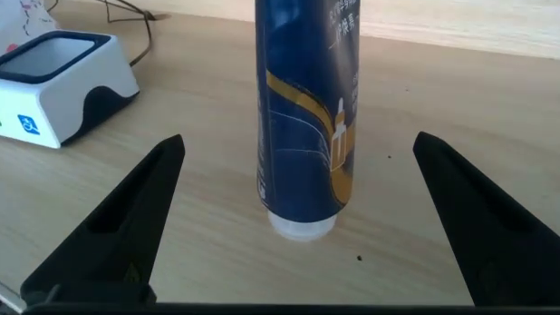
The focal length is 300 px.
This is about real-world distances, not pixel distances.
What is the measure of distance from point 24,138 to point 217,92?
0.598 feet

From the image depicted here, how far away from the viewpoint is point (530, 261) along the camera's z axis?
6.7 cm

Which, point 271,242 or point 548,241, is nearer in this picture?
point 548,241

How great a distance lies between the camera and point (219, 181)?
8.69 inches

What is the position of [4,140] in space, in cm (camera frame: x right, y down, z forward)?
(-25.5, -1.6, 26.9)

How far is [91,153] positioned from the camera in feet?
0.822

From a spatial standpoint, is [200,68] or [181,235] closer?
[181,235]

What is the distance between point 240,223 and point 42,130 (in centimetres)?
19.9

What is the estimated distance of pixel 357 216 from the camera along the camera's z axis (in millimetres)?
192

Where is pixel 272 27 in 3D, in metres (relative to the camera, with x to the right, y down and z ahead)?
(-0.003, -0.043, 0.097)

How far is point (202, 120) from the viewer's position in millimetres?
282

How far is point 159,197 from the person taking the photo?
95 mm

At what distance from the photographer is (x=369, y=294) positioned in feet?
0.504

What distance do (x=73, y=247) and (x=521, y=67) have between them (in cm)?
44.1

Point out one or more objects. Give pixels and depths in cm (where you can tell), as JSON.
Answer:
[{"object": "scanner", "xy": [53, 83], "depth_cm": 24.2}, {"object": "tube", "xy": [307, 110]}]

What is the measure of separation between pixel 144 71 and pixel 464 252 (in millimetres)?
397

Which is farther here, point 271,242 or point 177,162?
point 271,242

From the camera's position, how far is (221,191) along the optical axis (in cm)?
21.3
